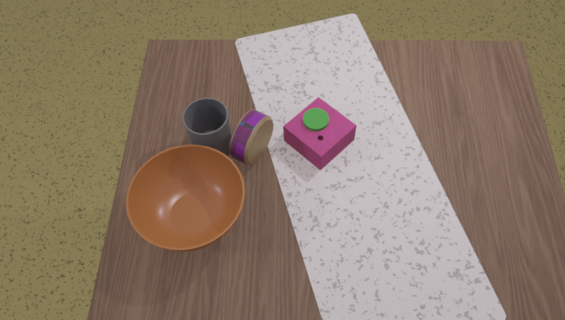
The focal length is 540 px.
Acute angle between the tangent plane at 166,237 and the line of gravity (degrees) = 46
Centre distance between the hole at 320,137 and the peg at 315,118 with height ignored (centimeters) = 3.4
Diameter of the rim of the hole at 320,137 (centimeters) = 1.0
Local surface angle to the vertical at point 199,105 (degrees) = 2
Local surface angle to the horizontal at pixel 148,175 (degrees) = 68
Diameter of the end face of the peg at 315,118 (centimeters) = 4.2
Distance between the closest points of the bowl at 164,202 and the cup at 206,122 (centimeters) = 0.6
